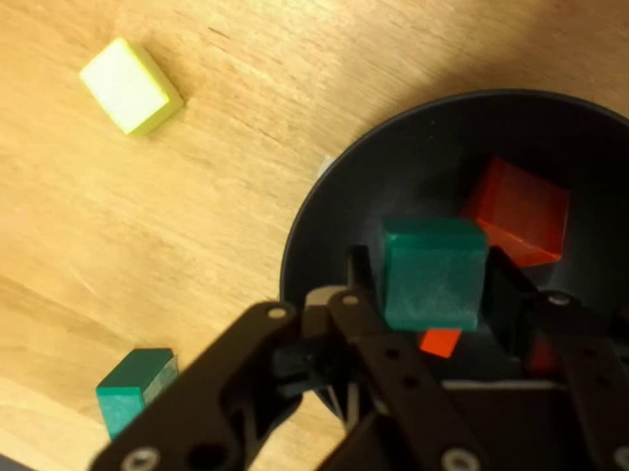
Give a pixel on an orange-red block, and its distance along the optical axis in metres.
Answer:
(440, 341), 0.233 metres

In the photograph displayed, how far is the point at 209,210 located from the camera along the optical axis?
0.892 ft

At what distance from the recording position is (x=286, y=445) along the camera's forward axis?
0.32m

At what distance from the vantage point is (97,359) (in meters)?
0.32

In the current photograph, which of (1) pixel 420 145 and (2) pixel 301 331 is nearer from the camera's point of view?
(2) pixel 301 331

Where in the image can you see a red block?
[519,212]

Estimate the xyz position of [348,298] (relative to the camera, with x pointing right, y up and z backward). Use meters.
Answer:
(0.009, -0.017, -0.125)

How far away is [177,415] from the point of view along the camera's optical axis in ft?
0.28

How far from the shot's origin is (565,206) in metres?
0.22

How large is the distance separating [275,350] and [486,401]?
0.04 meters

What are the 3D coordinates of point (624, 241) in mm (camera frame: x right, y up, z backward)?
(141, -3, -210)

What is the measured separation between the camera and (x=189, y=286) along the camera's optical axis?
0.29 meters

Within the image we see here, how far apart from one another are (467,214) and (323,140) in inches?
3.21

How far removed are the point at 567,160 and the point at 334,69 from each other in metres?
0.12

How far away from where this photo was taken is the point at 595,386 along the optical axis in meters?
0.08

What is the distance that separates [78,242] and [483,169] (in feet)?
0.77

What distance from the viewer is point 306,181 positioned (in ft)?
0.84

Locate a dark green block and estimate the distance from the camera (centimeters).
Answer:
(434, 282), 15.9 centimeters

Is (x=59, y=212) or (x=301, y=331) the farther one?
(x=59, y=212)

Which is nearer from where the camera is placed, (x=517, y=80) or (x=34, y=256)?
(x=517, y=80)
